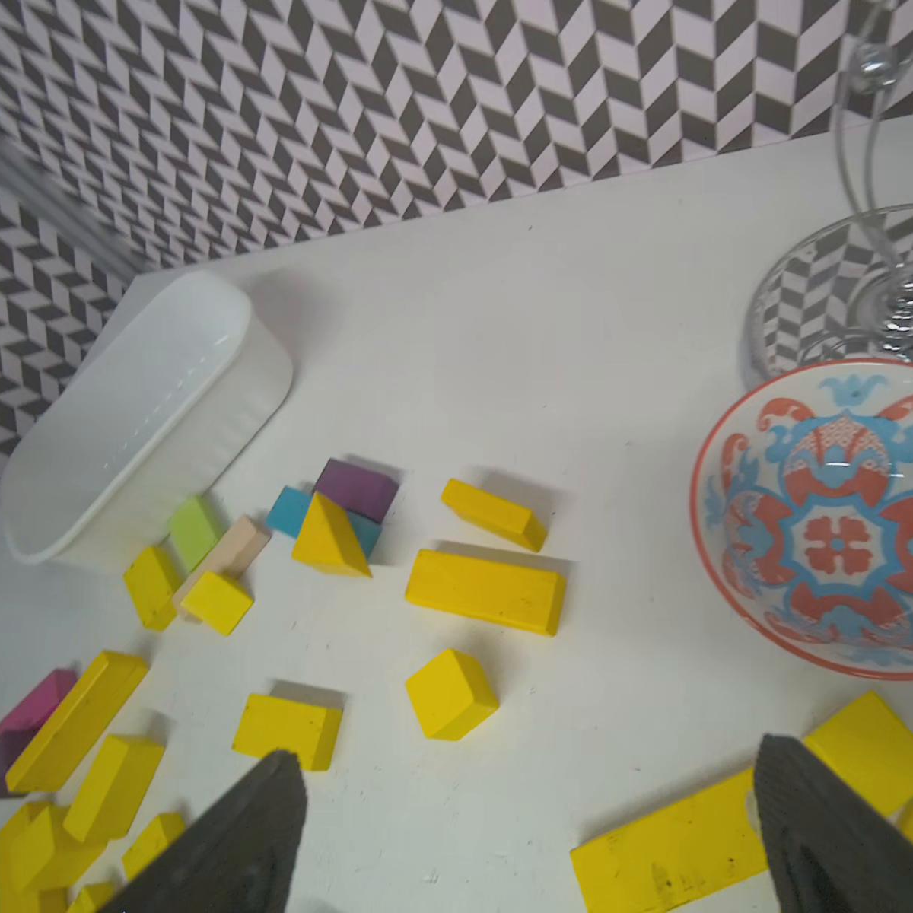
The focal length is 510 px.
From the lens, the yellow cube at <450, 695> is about 25 centimeters away.
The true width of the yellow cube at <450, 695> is 4 centimeters.
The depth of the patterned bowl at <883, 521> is 23 centimeters.
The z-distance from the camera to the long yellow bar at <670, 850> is 20 centimeters.
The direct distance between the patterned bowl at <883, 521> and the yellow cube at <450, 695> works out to 21 centimeters.
